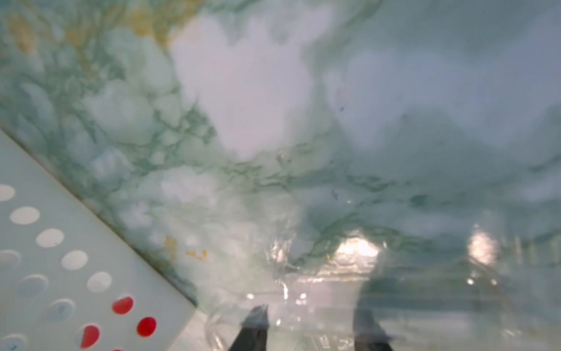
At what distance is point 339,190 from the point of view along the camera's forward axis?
7.6cm

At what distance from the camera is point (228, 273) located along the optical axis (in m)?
0.114

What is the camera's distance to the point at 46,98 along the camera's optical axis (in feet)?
0.377

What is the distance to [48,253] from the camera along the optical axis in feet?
0.416

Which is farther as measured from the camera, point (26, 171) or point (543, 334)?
point (26, 171)

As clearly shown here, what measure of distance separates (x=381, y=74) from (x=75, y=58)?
111mm

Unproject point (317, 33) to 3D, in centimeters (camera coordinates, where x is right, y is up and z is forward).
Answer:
(1.0, 3.4, 6.2)

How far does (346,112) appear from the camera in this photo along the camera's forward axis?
66 millimetres

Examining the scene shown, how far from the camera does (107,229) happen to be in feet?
0.446

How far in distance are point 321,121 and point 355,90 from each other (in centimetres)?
1.2

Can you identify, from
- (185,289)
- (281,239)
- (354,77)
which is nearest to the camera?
(354,77)

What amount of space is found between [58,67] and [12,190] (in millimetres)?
70

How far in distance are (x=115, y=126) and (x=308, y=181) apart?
0.083 m

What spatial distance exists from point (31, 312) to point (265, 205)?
12.0 cm

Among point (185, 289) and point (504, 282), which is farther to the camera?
point (185, 289)

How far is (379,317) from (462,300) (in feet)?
0.096

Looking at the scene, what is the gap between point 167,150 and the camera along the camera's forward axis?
0.098 m

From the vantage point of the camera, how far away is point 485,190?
0.060 metres

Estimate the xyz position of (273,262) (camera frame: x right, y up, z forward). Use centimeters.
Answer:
(-0.2, -3.4, 10.0)

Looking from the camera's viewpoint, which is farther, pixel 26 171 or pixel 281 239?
pixel 26 171

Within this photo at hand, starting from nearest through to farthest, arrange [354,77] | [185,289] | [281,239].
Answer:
[354,77]
[281,239]
[185,289]

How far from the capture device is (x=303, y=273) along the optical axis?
95 millimetres

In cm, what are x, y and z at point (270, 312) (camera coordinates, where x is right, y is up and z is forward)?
(-0.4, -6.0, 11.2)
